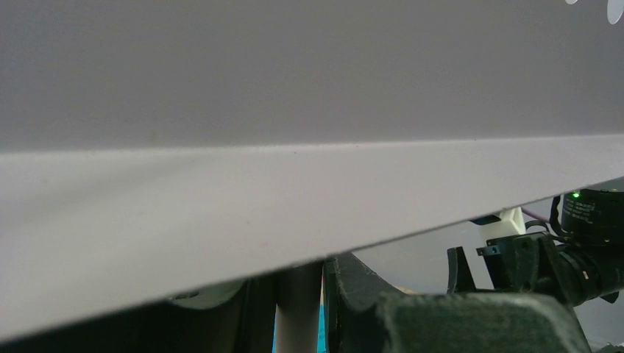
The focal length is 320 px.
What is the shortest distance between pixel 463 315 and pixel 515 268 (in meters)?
0.298

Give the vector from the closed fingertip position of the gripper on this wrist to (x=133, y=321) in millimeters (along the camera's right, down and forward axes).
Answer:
(-11, -9, -116)

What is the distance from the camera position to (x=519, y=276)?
0.267m

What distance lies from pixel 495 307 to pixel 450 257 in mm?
373

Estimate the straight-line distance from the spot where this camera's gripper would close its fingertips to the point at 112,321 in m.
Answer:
0.118

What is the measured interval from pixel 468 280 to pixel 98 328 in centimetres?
38.3

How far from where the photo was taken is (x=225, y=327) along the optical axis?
0.037 meters

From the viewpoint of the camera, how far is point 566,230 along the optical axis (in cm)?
31.1

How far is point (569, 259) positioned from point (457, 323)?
351mm

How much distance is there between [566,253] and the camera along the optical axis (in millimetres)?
303

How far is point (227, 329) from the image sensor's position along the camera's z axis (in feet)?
0.125

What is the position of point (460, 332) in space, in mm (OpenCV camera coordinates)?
(14, 15, 31)

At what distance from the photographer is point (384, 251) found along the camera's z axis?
80.4 cm

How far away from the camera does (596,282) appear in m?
0.293

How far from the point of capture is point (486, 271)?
0.350 meters

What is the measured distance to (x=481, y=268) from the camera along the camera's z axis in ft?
1.159

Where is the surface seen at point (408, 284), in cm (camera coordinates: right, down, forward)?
(22.9, 26.2, 78.7)

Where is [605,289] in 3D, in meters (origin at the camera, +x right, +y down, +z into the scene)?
(0.270, 0.103, 0.293)
